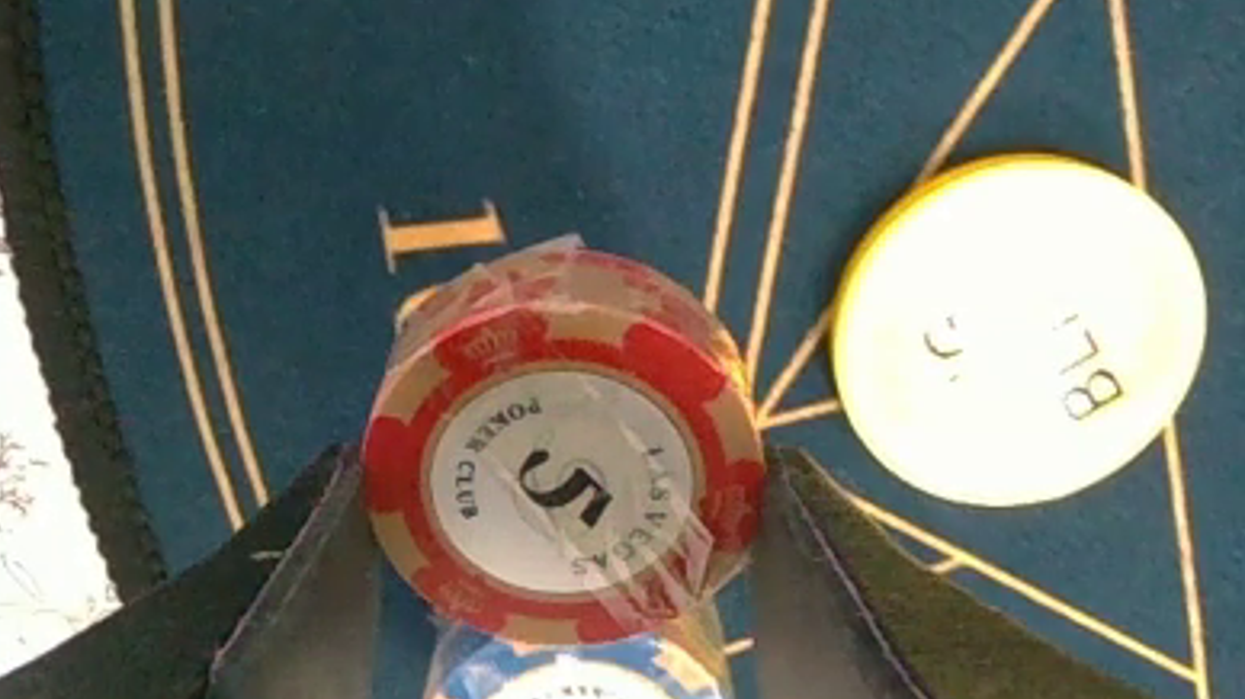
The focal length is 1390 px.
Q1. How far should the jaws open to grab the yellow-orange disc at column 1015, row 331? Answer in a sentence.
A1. The breadth of the yellow-orange disc at column 1015, row 331 is about 0.052 metres.

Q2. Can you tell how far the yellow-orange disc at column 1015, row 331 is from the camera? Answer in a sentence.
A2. In this image, the depth of the yellow-orange disc at column 1015, row 331 is roughly 0.186 metres.

